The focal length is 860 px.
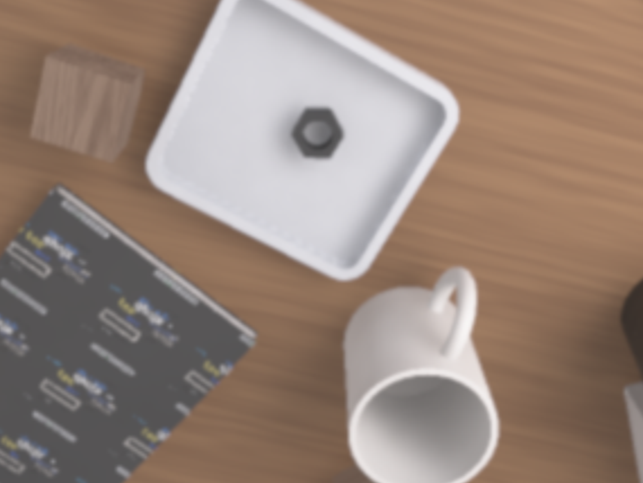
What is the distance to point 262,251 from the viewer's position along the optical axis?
0.53 metres

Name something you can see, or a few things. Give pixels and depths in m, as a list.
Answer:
- tray (256, 113): 0.493 m
- nut (312, 147): 0.489 m
- cube (86, 102): 0.449 m
- mug (418, 411): 0.538 m

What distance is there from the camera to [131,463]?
0.57 metres

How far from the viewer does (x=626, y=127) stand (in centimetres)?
49.9

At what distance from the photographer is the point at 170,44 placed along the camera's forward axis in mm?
482

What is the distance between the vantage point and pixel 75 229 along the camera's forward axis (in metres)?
0.51

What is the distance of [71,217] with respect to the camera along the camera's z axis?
1.653 ft

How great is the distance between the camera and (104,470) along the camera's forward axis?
567 millimetres
